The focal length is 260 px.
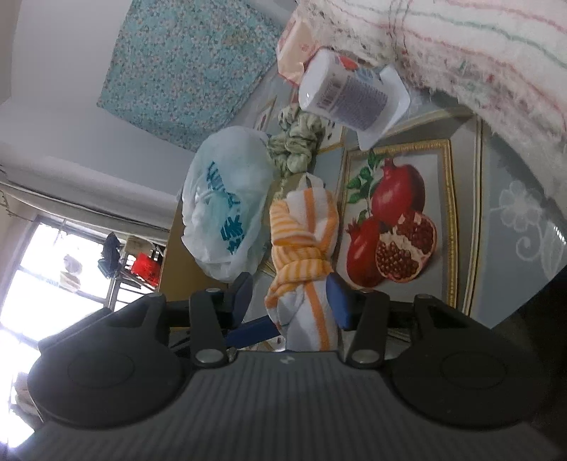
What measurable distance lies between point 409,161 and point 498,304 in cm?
9.6

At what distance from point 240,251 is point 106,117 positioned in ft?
7.217

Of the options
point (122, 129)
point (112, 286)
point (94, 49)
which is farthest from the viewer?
point (112, 286)

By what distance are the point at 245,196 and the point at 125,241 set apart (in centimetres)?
291.1

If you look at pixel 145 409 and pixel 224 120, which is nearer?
pixel 145 409

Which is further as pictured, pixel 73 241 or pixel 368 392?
pixel 73 241

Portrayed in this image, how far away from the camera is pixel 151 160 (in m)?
1.760

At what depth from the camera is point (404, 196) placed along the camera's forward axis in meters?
0.142

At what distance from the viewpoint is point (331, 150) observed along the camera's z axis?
0.242 meters

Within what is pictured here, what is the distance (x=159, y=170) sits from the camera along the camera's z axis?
68.80 inches

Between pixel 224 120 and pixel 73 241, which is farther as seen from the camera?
pixel 73 241

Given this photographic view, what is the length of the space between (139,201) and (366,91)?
73.15 inches

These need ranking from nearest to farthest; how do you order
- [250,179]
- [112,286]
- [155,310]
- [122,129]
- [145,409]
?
[145,409], [155,310], [250,179], [122,129], [112,286]

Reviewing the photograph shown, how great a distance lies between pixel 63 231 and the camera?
221.7cm

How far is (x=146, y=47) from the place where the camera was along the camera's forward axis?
1.408m

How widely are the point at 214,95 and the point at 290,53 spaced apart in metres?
1.670

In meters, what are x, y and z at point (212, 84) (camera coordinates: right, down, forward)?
(-0.533, -0.936, 1.690)

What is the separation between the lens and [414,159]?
142mm

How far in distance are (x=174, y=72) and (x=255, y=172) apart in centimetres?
178.4

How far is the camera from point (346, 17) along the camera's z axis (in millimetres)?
187

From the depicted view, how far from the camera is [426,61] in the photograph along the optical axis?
0.362 ft

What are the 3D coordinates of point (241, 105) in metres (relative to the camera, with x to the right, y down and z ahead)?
(-0.330, -0.813, 1.831)

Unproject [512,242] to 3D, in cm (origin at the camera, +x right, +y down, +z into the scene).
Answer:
(9.4, 1.1, 8.0)
